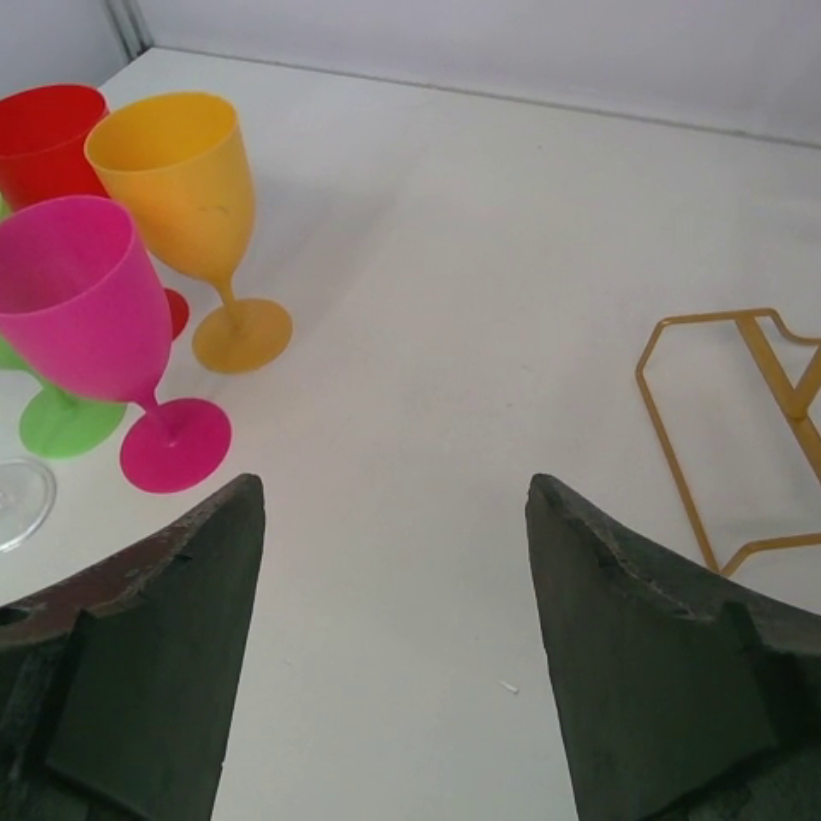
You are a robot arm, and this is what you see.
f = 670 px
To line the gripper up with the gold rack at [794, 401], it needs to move 21.4 centimeters to the right.
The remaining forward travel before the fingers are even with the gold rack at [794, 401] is 14.5 centimeters.
